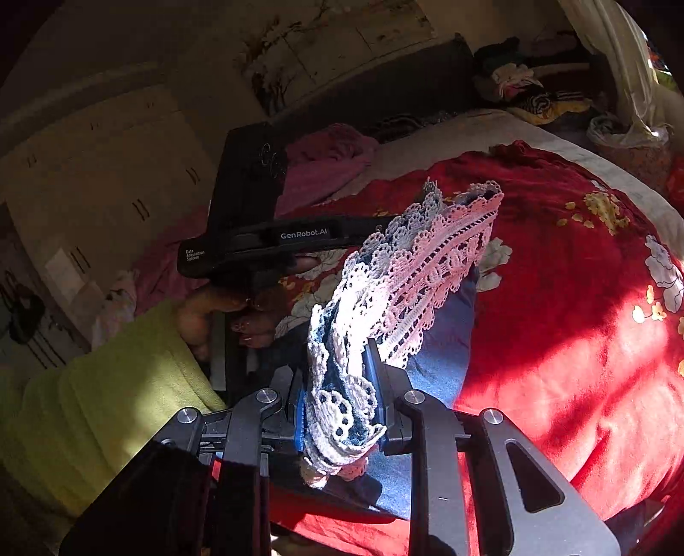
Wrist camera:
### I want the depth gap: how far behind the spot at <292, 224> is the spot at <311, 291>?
29.1 centimetres.

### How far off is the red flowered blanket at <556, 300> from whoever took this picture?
18.9 centimetres.

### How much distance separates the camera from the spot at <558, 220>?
24.5 centimetres.

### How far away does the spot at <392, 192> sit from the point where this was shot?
63.8 centimetres.

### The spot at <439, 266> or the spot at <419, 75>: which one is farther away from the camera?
The spot at <419, 75>.

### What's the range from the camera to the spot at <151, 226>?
197.1 centimetres.

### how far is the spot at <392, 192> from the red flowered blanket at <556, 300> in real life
51.8 centimetres.

